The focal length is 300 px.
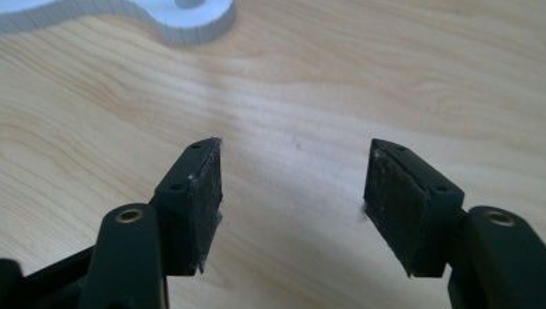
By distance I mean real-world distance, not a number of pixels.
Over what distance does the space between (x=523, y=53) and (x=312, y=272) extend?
0.657ft

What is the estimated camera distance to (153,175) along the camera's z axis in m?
0.16

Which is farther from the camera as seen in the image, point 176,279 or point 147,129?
point 147,129

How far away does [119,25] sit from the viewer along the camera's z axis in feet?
0.65

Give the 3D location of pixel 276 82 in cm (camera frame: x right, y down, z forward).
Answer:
(0.2, -4.4, 18.5)

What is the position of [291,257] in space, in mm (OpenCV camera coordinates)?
(9, 51, 150)

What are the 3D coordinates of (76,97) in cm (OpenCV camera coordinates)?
(-11.7, -3.4, 17.8)

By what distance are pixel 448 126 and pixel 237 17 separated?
151 mm

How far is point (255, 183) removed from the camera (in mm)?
162

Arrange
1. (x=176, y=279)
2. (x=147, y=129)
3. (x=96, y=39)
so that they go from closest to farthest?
(x=176, y=279), (x=147, y=129), (x=96, y=39)

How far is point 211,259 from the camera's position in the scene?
0.486ft

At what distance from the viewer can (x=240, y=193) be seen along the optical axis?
0.524 feet

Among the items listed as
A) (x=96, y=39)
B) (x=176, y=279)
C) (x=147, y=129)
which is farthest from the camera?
(x=96, y=39)

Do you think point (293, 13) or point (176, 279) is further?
point (293, 13)

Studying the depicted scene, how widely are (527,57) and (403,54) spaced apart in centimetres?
8.3

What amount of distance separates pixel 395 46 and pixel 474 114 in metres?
0.07

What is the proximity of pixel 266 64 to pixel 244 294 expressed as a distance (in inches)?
5.19

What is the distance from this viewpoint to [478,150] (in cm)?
17.4

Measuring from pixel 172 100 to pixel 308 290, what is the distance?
0.421 ft

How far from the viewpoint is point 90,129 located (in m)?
0.17

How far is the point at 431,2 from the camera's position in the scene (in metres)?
0.21

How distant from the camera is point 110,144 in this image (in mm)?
167

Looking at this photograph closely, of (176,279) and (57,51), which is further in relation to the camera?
(57,51)
